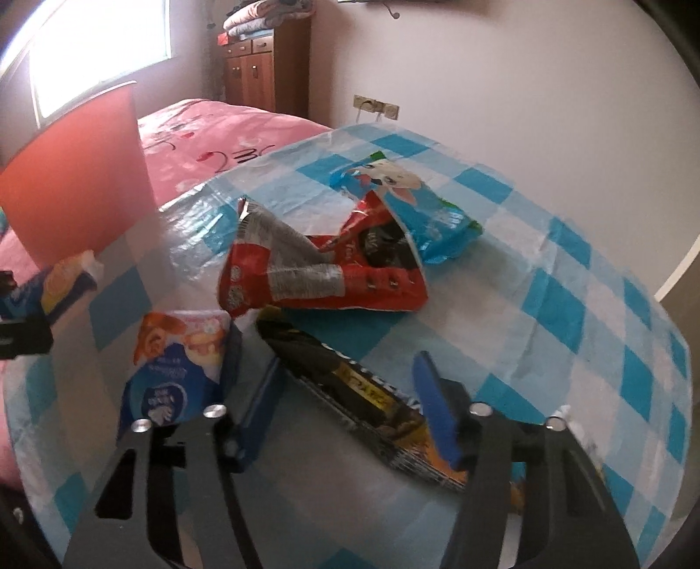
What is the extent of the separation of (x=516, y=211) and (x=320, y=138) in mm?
233

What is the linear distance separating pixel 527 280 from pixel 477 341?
7.4cm

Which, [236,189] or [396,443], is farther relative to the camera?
[236,189]

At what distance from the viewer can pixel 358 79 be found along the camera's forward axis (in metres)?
1.26

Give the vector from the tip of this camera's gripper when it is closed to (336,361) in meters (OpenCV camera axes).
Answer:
(-0.008, -0.007, -0.023)

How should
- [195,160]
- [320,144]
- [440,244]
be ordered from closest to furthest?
[440,244] → [320,144] → [195,160]

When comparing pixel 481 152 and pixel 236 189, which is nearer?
pixel 236 189

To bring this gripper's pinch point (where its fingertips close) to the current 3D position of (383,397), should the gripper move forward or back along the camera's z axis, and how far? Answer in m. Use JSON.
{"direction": "back", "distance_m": 0.028}

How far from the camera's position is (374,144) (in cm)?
28.3

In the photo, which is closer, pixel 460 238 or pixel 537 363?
pixel 537 363

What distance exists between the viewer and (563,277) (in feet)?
0.56

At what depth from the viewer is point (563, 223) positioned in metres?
0.22

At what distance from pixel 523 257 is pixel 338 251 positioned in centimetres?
14.8

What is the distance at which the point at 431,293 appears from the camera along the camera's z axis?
0.15 meters

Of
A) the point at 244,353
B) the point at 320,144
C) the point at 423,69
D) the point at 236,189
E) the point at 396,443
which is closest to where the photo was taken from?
the point at 396,443

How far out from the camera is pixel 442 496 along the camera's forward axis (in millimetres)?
87

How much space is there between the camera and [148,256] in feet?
0.53

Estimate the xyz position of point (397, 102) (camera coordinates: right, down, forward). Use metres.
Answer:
(0.248, -1.036, 1.220)

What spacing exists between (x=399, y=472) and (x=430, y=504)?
0.072 ft

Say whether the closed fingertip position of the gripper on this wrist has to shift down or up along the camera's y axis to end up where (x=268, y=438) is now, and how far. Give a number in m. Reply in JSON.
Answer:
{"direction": "down", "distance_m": 0.029}

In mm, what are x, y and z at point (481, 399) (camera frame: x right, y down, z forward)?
(64, 55, 116)

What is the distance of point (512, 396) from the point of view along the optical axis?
0.381ft

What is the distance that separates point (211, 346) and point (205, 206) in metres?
0.15

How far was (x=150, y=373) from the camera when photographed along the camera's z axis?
88 mm

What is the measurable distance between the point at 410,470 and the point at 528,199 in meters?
0.29

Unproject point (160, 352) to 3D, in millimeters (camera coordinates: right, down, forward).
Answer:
(-85, 28, 95)

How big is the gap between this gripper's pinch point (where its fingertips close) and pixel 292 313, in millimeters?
42
